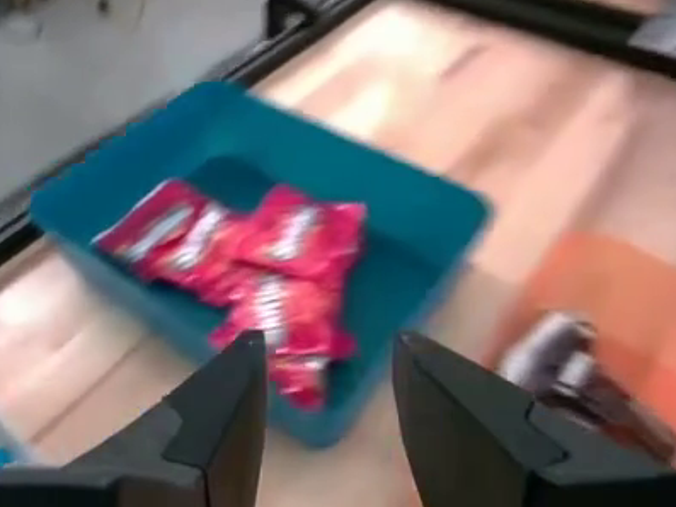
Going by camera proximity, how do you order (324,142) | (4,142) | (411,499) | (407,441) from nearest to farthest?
1. (407,441)
2. (411,499)
3. (324,142)
4. (4,142)

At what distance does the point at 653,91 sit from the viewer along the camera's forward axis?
0.556 metres

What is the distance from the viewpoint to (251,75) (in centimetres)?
54.1

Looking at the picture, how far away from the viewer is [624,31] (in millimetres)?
602

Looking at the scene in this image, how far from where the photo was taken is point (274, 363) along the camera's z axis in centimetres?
33.3

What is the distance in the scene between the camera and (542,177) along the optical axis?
47.3cm

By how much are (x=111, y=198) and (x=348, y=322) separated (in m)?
0.202

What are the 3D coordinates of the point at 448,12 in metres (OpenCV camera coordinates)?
(0.126, -0.277, 0.651)

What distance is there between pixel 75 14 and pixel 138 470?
9.553 feet

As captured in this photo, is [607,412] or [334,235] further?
[334,235]

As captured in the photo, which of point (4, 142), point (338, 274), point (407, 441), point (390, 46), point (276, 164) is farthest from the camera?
point (4, 142)

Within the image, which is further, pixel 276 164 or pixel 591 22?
pixel 591 22

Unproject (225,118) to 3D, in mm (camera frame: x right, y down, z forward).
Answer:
(-94, -113, 453)

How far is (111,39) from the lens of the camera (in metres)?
2.299

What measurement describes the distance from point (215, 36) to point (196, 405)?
2.498 m

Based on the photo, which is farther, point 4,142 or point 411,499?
point 4,142

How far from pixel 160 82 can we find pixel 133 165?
186.0 cm

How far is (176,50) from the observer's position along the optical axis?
224.6 centimetres

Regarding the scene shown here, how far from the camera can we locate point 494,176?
47.3 cm

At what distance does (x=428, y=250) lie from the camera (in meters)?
0.406

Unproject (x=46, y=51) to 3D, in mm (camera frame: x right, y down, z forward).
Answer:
(-1242, -863, 2232)

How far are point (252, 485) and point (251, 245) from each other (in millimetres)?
305

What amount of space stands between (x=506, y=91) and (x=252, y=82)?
0.812ft
